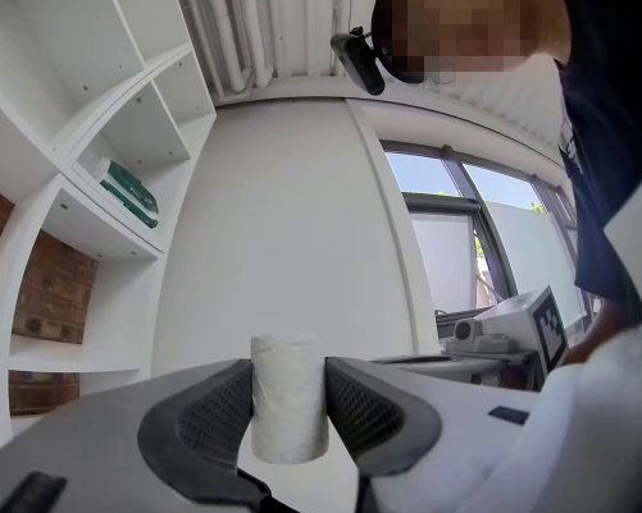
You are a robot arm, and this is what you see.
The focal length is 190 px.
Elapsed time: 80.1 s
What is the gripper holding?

It is holding a white roll between its jaws.

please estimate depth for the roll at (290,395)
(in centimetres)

9.5

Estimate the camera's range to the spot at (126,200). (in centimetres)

25.7

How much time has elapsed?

80.1 seconds have elapsed.

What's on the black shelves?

The shelves are white; a green and white item.

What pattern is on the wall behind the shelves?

Reddish-brown brick.

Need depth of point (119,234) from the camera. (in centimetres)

24.6

